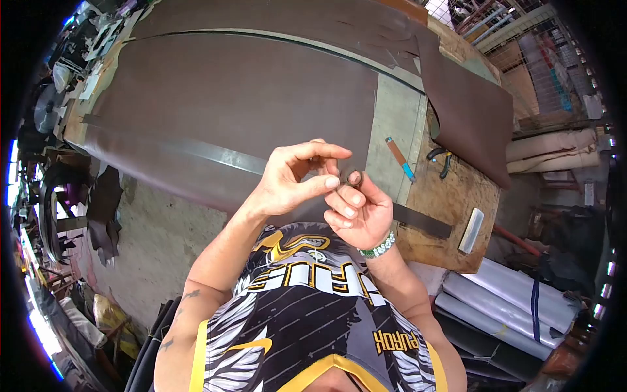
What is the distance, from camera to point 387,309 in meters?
0.236

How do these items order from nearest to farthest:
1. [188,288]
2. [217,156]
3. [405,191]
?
1. [188,288]
2. [217,156]
3. [405,191]

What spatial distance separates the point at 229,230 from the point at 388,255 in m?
0.260

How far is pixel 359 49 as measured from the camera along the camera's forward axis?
0.530 metres

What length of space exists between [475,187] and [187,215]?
174.9 centimetres

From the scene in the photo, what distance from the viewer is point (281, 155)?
9.35 inches

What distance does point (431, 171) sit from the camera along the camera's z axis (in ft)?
1.985

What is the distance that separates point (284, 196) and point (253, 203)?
0.177 ft

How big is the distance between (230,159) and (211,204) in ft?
0.468

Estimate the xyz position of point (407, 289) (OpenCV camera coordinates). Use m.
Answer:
(0.175, 0.165, 0.330)

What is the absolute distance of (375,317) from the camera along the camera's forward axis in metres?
0.212

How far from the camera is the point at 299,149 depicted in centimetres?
23.5

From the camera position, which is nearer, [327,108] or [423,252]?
[327,108]

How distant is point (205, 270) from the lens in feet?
0.976

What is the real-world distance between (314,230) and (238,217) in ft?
0.564

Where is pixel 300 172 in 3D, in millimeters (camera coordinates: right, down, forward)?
(-23, -46, 292)

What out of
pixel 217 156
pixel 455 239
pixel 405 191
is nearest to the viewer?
pixel 217 156

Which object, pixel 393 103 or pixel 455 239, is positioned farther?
pixel 455 239

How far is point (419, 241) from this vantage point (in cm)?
61.7

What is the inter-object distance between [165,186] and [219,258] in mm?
413

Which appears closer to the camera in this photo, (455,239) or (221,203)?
(221,203)

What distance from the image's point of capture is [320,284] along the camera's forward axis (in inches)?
9.73

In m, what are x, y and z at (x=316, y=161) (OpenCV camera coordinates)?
(0.001, -0.062, 0.291)
